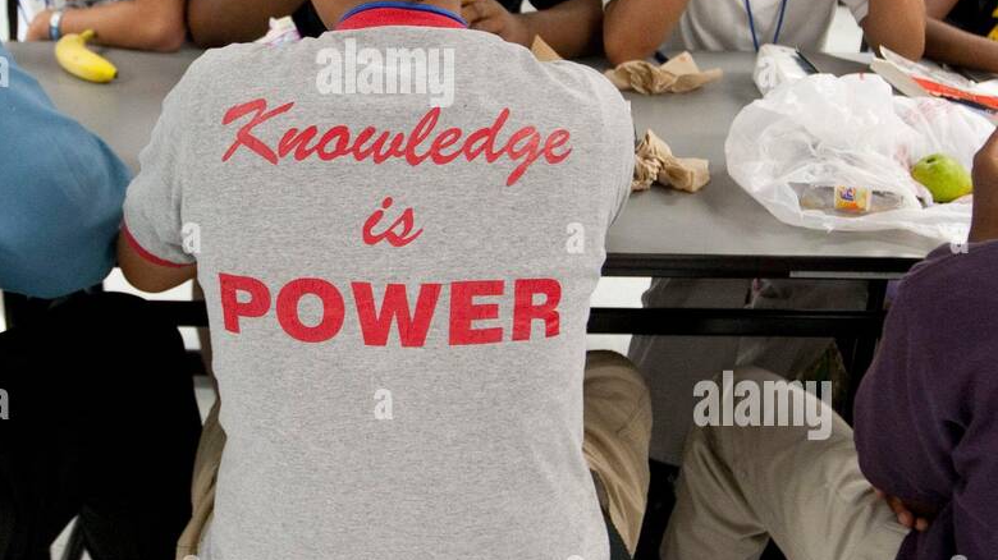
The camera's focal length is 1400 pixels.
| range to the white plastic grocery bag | 1.50 metres |
